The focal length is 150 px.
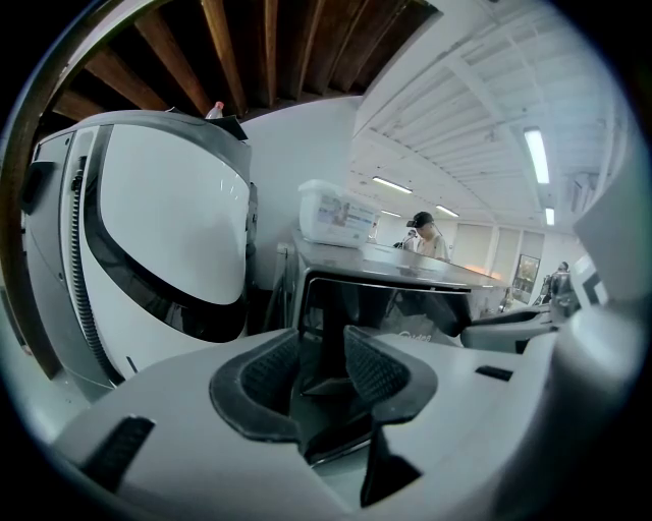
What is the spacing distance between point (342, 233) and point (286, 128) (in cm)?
152.8

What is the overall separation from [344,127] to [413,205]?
437.0 centimetres

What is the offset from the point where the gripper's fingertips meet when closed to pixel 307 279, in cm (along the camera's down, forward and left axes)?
(-3.7, 0.2, 2.1)

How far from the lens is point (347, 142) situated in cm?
143.6

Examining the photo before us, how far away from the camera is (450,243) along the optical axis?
197.91 inches

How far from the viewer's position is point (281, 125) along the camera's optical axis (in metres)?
1.147

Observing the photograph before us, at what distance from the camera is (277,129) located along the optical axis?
45.23 inches

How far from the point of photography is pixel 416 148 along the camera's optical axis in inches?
84.23

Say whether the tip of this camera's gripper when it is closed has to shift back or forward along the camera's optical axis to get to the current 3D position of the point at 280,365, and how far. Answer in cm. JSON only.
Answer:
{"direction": "back", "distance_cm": 2.5}

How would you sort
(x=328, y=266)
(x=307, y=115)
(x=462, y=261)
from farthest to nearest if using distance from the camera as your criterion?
(x=462, y=261)
(x=307, y=115)
(x=328, y=266)

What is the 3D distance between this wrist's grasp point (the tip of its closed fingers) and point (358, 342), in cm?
2.3

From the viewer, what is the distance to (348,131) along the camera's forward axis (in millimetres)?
1398

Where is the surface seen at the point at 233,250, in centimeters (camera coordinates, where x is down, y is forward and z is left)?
(-1.5, 30.4, 19.5)

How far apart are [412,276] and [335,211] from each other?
0.167 meters

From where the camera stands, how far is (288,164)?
129.6 cm

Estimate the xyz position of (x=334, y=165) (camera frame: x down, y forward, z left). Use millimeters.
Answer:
(-966, 1459, -110)

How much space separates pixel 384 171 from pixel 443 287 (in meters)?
4.069

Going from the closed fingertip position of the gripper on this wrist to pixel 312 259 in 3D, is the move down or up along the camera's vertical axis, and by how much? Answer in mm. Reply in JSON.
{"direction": "up", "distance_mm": 51}

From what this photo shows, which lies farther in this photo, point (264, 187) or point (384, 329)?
point (264, 187)

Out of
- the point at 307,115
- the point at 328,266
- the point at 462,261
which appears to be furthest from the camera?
the point at 462,261

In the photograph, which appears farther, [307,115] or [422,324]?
[307,115]

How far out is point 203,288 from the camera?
238 millimetres

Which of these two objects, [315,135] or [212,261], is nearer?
[212,261]

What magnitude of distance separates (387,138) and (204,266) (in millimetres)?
3067

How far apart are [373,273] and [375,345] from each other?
6.3cm

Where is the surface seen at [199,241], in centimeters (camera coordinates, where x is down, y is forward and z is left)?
(-2.8, 22.1, 21.5)

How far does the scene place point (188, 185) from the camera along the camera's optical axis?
184 millimetres
